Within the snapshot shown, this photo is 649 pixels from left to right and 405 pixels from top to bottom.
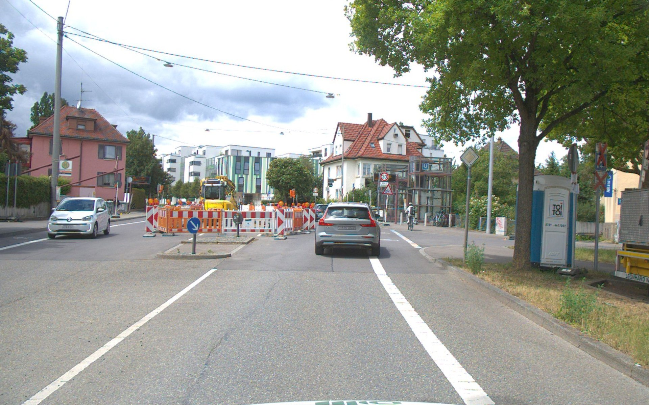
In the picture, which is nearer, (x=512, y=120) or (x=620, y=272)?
(x=620, y=272)

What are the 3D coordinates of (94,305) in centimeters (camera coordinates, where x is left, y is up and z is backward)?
(336, -144, -779)

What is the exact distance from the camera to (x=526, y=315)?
7.67m

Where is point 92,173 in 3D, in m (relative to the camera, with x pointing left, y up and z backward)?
(25.46, 2.58, -58.62)

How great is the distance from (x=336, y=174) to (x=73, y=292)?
67.9 metres

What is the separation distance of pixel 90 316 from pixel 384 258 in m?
8.91

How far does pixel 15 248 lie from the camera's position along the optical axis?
640 inches

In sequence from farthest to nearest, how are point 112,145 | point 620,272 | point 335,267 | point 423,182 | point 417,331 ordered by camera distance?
1. point 112,145
2. point 423,182
3. point 335,267
4. point 620,272
5. point 417,331

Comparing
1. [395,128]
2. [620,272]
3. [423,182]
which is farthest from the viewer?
[395,128]

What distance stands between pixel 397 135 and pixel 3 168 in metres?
51.5

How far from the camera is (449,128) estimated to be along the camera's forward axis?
1558 cm

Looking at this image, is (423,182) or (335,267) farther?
(423,182)

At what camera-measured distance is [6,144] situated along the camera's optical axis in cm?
3307

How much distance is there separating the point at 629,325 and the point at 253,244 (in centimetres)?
1377

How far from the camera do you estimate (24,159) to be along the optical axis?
111ft

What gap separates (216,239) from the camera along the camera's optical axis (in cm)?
1977

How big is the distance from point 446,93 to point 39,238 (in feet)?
51.3

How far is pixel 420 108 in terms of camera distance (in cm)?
1486

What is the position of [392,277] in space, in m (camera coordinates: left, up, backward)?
(-1.28, -1.53, -11.19)

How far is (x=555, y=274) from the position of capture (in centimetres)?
1256

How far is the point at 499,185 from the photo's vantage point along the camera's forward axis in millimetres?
53571

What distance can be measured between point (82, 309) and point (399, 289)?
16.6 ft

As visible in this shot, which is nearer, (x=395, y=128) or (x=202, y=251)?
(x=202, y=251)
